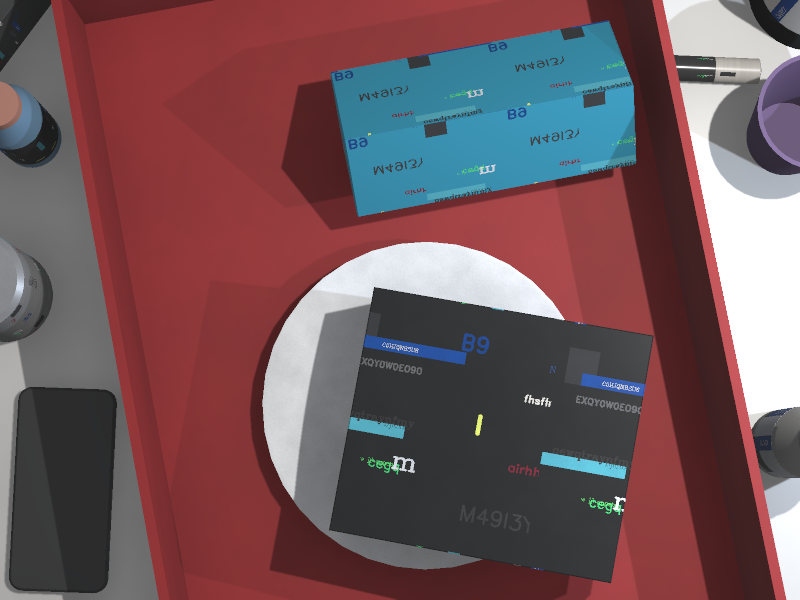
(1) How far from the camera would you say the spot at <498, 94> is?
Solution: 133 cm
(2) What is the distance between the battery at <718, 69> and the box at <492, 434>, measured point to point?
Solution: 32 cm
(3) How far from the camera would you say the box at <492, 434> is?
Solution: 130 cm
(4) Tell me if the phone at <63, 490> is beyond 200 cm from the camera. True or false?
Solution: false
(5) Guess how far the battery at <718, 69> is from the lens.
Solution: 141 cm
